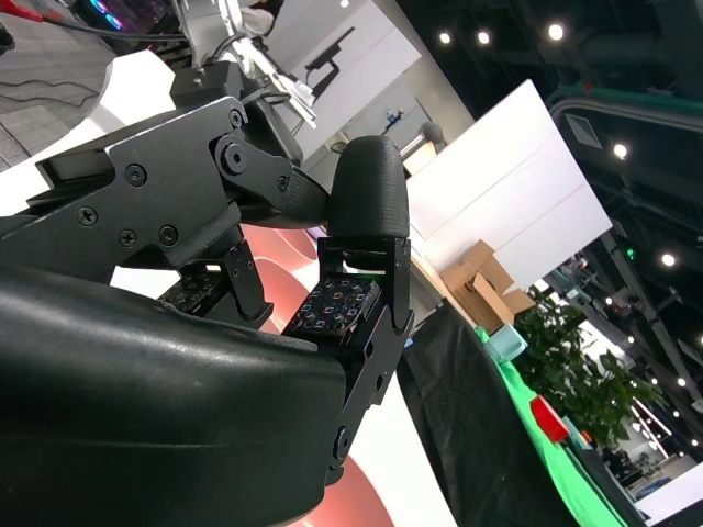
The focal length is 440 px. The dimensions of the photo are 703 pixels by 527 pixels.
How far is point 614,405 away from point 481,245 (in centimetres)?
215.9

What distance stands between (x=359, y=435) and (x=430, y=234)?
6.667 ft

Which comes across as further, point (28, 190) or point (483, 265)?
point (483, 265)

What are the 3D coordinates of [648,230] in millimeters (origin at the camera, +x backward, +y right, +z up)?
(-4558, 3128, 386)

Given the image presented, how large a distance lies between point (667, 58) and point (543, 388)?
8.816ft

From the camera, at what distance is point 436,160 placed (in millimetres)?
2278

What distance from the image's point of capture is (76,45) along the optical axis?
2.364 metres

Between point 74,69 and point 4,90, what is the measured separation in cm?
67.3

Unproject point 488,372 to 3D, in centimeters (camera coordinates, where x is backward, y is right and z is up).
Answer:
(-102.5, 31.7, -25.3)

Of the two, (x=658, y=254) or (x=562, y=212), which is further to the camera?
(x=658, y=254)

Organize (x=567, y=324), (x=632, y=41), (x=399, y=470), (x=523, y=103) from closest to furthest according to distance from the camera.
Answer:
(x=399, y=470)
(x=523, y=103)
(x=632, y=41)
(x=567, y=324)

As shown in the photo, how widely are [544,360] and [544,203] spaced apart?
1.957 meters

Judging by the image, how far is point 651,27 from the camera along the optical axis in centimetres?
308.1

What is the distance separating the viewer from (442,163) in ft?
7.494

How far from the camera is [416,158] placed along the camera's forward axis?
2.697 meters

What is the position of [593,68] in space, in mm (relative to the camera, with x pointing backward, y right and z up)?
(-3802, 2123, 1757)

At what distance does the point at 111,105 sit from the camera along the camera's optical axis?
1.625ft

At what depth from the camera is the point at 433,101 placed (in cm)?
464.7

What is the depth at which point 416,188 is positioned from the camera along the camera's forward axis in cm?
231.5

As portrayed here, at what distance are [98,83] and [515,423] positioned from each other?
2507mm

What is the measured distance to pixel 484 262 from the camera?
7.569 feet

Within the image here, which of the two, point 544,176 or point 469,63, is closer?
point 544,176

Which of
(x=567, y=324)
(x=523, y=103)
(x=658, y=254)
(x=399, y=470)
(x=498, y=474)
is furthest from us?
(x=658, y=254)
